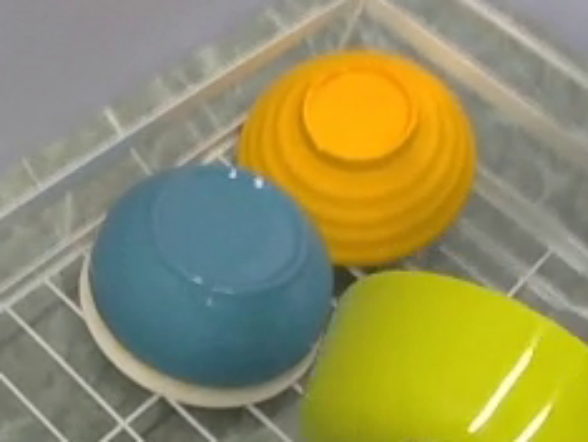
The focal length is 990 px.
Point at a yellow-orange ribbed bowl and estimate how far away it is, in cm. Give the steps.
Position in the image: (365, 136)
Opposite edges: (292, 70), (442, 229)
Apparent size = sqrt((442 - 292)^2 + (229 - 70)^2) = 219 px
Real size ≈ 11.4 cm
Depth = focal length * real size / apparent size = 990 * 11.4 / 219 = 51.5 cm
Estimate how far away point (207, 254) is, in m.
0.431
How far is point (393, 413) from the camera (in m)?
0.268
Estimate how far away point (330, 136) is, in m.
0.484
